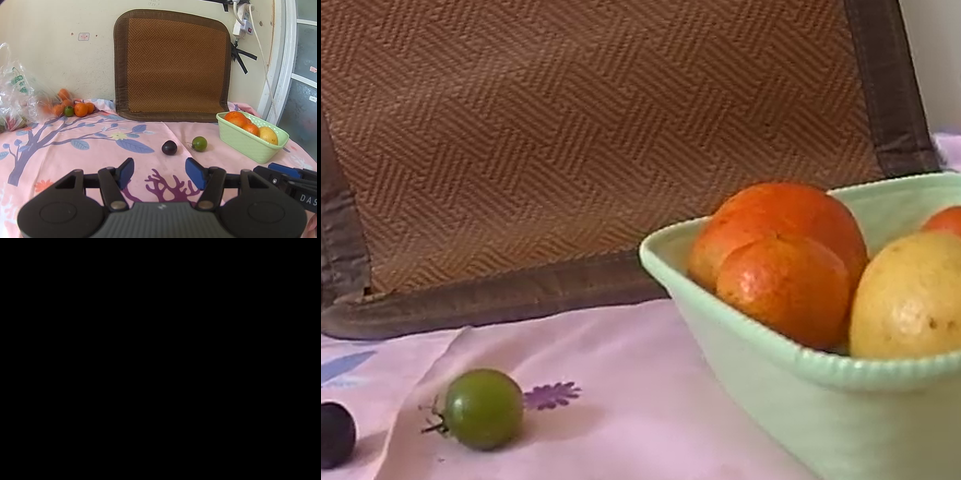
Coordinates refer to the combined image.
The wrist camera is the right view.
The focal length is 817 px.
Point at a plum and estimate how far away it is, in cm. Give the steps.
Pixel: (323, 436)
Edge pixels: (321, 403), (321, 469)
Apparent size = 469 − 403 = 66 px
Real size ≈ 2.5 cm
Distance = focal length × real size ÷ apparent size = 817 × 2.5 ÷ 66 = 30.9 cm
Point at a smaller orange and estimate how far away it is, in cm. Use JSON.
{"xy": [783, 290], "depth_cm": 22.3}
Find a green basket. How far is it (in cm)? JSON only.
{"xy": [899, 436], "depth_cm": 18.5}
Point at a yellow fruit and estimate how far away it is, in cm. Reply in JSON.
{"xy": [943, 298], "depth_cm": 19.8}
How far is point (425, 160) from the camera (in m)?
0.50
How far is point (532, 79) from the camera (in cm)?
46.6
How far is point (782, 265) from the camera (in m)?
0.23
